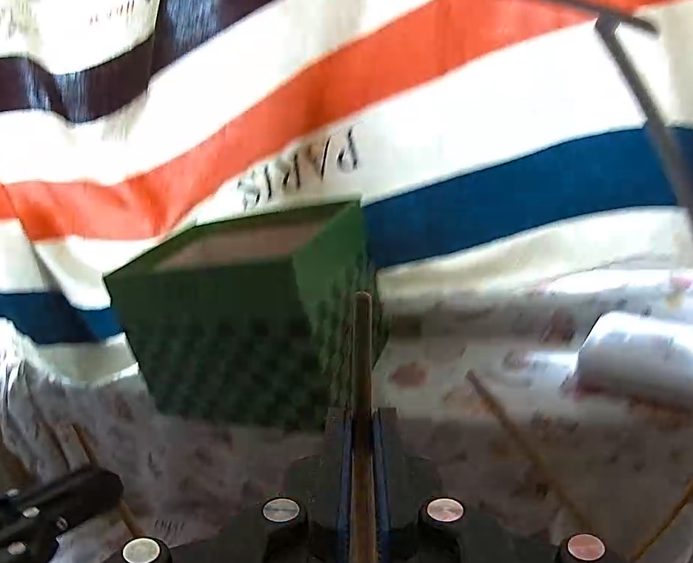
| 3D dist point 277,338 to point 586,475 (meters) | 0.235 |
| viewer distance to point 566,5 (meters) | 0.216 |
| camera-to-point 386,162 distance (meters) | 0.374 |
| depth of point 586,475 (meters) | 0.267 |
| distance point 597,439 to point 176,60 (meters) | 0.399 |
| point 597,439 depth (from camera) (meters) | 0.255 |
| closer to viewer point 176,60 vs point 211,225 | point 176,60 |
